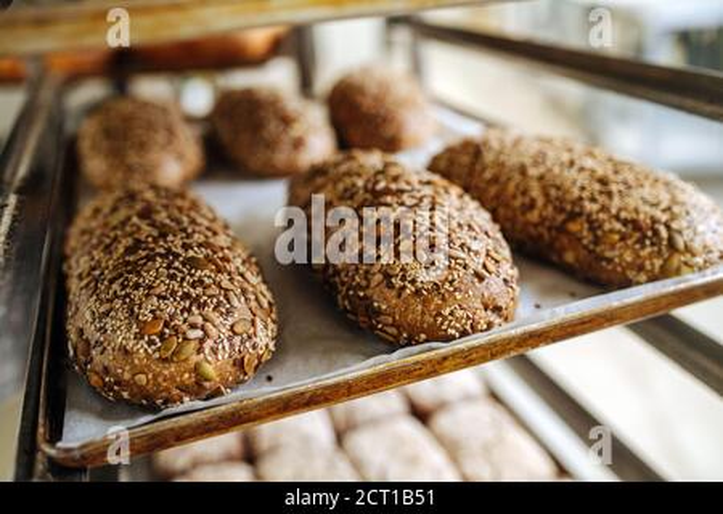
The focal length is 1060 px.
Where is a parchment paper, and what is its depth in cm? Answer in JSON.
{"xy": [306, 307], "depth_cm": 70.2}
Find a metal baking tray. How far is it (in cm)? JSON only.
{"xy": [314, 387], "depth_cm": 58.1}
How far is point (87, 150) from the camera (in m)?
0.94
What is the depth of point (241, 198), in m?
0.91
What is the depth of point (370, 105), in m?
1.00
